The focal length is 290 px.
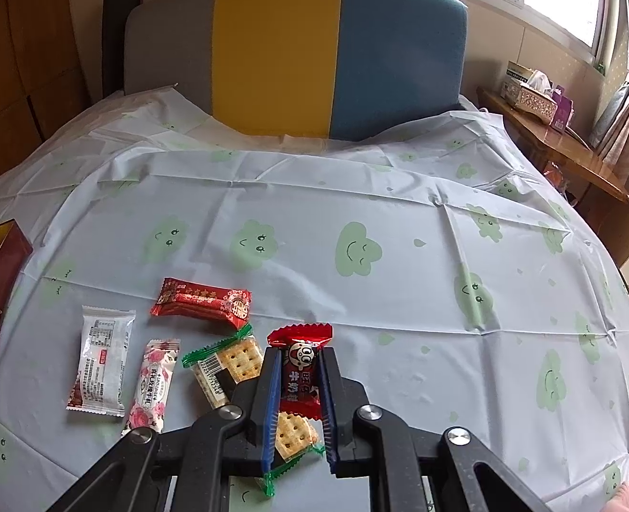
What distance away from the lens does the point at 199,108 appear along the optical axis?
75.1cm

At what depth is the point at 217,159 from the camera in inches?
14.35

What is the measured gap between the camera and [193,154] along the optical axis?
373mm

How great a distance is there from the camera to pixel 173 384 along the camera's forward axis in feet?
0.58

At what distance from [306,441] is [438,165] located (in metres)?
0.60

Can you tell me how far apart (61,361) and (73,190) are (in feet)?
0.93

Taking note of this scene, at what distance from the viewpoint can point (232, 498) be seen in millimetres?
129

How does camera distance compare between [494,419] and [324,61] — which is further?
[324,61]

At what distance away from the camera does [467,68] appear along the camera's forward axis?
0.85 m

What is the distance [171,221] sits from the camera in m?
0.28

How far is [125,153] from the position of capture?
372 millimetres

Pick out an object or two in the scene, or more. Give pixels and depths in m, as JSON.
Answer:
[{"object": "red wrapped bar", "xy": [203, 302], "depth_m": 0.208}, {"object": "white sachet", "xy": [101, 364], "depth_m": 0.164}, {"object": "pink floral stick packet", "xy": [151, 386], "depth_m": 0.160}, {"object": "red milk candy", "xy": [303, 369], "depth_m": 0.110}]

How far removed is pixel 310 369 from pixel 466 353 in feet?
0.55

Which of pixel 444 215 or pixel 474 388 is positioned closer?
pixel 474 388

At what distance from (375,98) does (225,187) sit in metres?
0.62

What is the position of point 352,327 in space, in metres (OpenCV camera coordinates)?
(0.030, 0.055, 0.222)

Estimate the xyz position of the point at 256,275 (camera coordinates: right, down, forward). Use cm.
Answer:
(-5.0, 1.6, 24.8)

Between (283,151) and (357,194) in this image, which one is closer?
(357,194)
